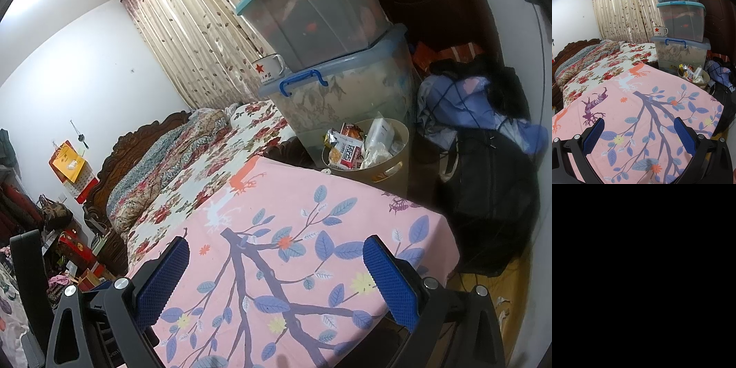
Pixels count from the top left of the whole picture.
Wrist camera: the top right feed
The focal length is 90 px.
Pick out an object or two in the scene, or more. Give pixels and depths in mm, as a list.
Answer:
- red-star mug [659,32]: 542 mm
- pink cloth-covered table [627,110]: 318 mm
- tan waste bin [702,84]: 403 mm

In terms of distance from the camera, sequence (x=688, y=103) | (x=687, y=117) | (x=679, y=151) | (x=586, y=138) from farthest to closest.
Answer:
1. (x=688, y=103)
2. (x=687, y=117)
3. (x=679, y=151)
4. (x=586, y=138)

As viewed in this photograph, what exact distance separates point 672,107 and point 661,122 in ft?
0.238

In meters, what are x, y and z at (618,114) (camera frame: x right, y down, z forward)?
(-0.096, 0.083, 0.309)

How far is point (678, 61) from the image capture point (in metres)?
0.607

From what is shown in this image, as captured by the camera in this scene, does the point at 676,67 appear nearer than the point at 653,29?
Yes

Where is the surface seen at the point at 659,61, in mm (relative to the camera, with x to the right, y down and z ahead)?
(140, -276, 740)

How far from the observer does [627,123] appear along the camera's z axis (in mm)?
276

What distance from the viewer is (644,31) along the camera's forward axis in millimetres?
1238

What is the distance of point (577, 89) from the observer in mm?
678

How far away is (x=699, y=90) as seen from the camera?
338 mm

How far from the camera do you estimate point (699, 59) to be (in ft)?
1.586

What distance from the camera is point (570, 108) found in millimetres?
381

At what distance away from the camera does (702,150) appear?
0.045 metres

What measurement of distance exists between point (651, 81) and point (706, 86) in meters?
0.612

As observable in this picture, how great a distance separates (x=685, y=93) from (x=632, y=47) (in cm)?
132.8

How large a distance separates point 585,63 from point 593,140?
59.96 inches
